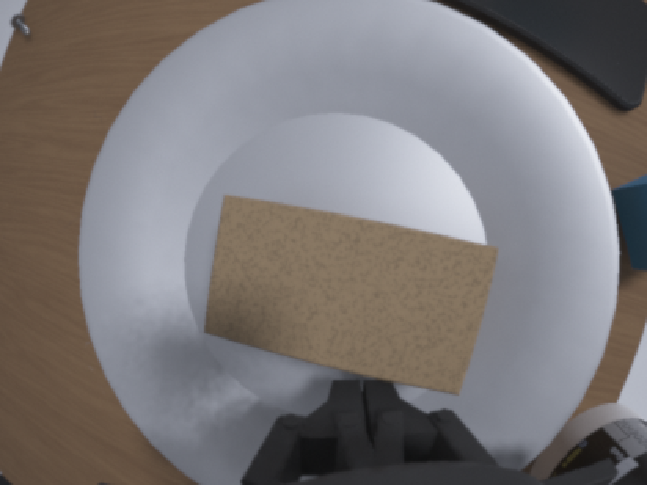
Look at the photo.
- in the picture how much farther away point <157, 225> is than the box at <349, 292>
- 1.7 inches
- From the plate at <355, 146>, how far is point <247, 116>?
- 1.6 inches
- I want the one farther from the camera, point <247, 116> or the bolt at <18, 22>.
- The bolt at <18, 22>
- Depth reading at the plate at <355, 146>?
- 4.9 inches
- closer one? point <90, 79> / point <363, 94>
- Point <363, 94>
